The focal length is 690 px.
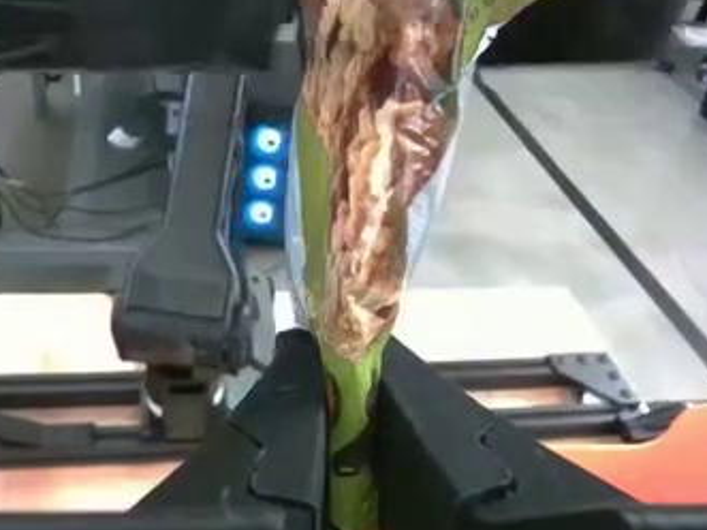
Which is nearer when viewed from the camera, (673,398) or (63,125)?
(673,398)

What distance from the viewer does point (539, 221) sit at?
246.9cm

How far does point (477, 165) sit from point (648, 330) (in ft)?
3.095

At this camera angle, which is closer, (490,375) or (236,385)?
(236,385)

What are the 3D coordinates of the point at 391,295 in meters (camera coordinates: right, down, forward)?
(0.004, 0.004, 0.085)

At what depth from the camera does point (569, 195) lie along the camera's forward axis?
2.664 meters

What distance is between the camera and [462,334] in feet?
2.200

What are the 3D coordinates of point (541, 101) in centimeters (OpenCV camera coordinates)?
(87.3, -77.0, 334.3)

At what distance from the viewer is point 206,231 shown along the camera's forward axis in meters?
0.431

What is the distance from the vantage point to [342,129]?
84mm

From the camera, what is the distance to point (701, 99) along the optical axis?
140.83 inches

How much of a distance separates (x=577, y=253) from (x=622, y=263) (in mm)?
145

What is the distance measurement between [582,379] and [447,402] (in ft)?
1.875

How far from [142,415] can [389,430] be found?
47.6 cm

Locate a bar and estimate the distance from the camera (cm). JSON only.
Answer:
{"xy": [389, 148], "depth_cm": 8.0}

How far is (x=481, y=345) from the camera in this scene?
2.166 ft

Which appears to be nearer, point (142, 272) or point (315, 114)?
point (315, 114)

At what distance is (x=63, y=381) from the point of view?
0.525m
